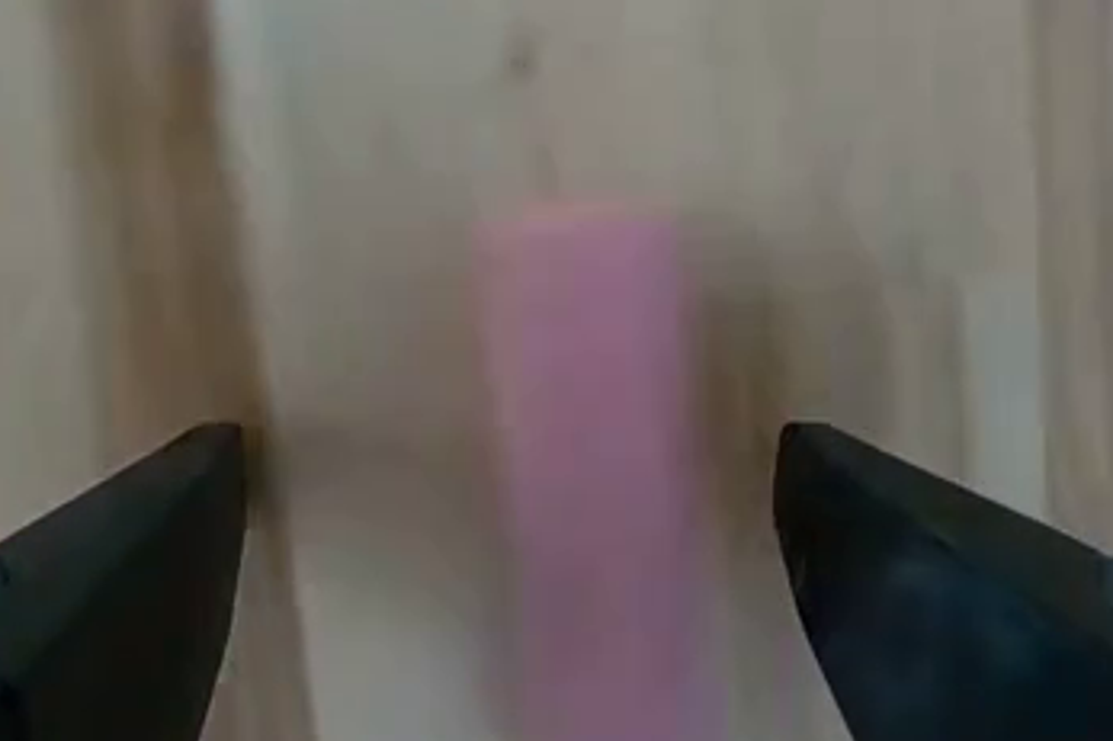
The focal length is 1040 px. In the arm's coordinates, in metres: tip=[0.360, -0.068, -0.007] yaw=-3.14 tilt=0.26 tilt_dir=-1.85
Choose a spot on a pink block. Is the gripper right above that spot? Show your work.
Pink block: pixel (591, 495)
Where the gripper would land: (517, 466)
Gap right in the picture: about 0.008 m
Gap up in the picture: about -0.004 m
Picture right, in the arm's axes = (cos(yaw), sin(yaw)) = (cos(-3.14), sin(-3.14)) = (-1.000, -0.002)
Picture up, in the arm's axes = (-sin(yaw), cos(yaw)) = (0.002, -1.000)
Move = gap right * picture right + gap up * picture up = 0.008 * (-1.000, -0.002) + (-0.004) * (0.002, -1.000) = (-0.008, 0.004) m
New position = tip + move = (0.360, -0.068) + (-0.008, 0.004) = (0.352, -0.064) m
Distance to move = sqrt((-0.008)^2 + 0.004^2) = 0.009 m
Lined up (within 0.02 m)? 0.009 < 0.02, so yes
